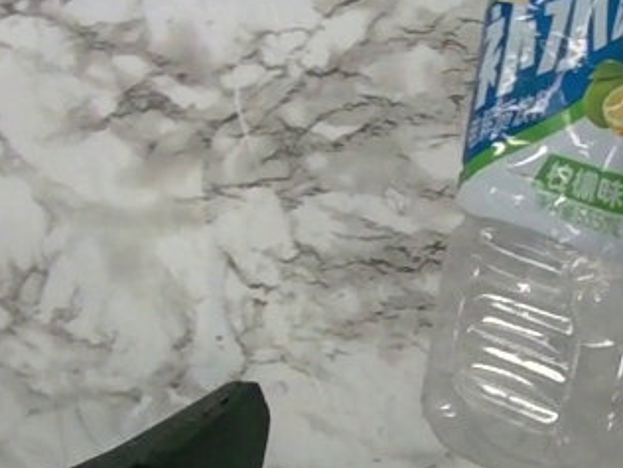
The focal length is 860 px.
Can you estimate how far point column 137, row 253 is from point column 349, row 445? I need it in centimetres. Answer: 13.7 centimetres
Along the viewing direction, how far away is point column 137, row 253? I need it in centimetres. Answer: 41.0 centimetres
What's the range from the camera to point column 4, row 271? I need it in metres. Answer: 0.487 metres
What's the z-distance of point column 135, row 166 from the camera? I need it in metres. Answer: 0.403 metres
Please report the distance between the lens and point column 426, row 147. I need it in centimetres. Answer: 29.5 centimetres
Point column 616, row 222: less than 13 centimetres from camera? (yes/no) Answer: no
